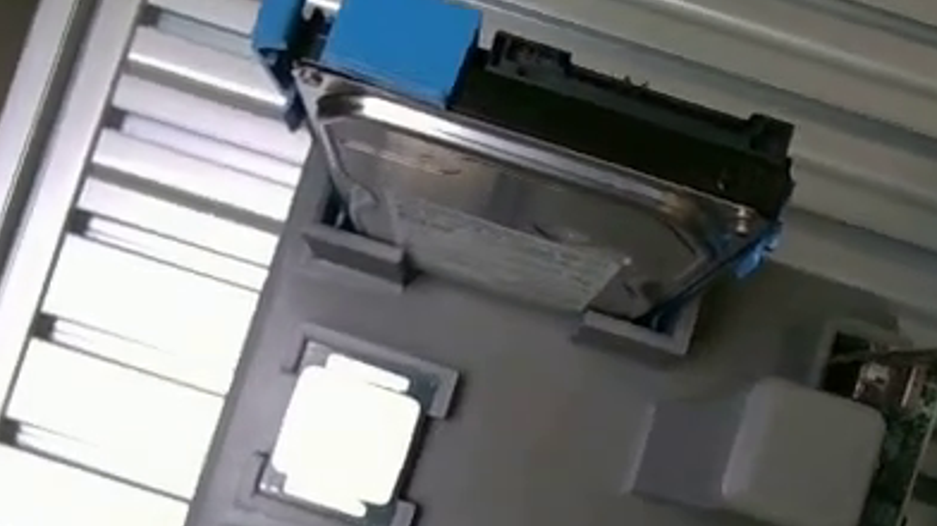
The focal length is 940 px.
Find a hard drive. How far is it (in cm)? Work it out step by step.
Location: (531, 178)
Opposite edges: (275, 76), (764, 255)
Apparent size = sqrt((764 - 275)^2 + (255 - 76)^2) = 521 px
Actual size: about 11.1 cm
Depth = focal length * actual size / apparent size = 940 * 11.1 / 521 = 20.0 cm
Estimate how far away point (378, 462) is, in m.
0.314
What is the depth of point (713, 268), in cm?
21.7
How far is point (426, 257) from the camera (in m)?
0.299
